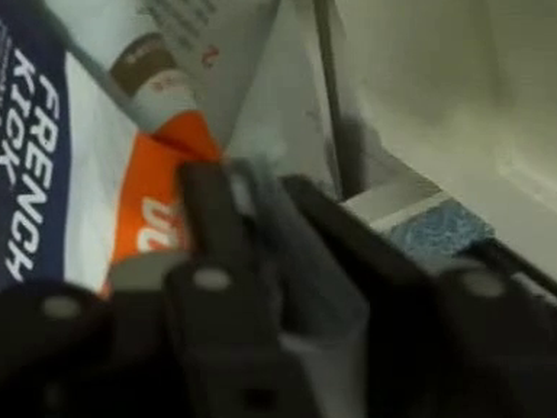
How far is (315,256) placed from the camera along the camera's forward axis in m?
0.149

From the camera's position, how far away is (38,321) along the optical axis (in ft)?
0.379

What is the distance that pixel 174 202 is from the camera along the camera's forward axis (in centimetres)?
17.0

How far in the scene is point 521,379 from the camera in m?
0.110

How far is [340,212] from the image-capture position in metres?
0.155

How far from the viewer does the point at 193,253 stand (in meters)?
0.144

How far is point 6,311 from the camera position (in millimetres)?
117
